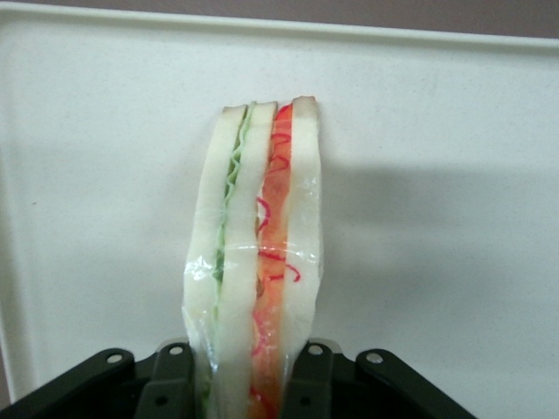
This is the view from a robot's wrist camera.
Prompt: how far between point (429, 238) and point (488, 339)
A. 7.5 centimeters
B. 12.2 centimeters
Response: A. 7.5 centimeters

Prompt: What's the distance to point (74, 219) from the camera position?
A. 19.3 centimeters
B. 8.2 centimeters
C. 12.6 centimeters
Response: A. 19.3 centimeters

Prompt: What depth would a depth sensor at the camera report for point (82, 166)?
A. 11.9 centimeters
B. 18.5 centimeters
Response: B. 18.5 centimeters

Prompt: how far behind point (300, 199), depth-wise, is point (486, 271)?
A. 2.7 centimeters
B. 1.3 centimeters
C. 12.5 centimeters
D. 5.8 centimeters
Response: D. 5.8 centimeters

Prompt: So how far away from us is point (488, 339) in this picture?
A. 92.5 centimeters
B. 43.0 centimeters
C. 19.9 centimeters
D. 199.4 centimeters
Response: C. 19.9 centimeters

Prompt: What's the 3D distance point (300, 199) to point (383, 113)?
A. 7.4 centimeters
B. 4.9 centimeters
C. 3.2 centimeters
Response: A. 7.4 centimeters

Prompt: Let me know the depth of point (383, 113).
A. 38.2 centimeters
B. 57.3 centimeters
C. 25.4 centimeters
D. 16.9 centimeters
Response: D. 16.9 centimeters

